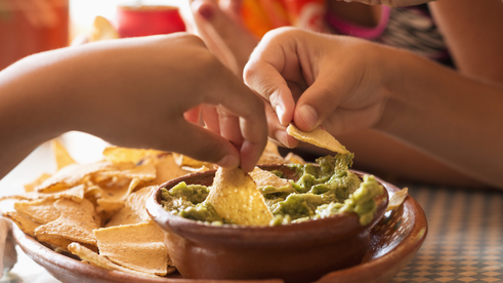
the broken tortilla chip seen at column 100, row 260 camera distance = 61.4 centimetres
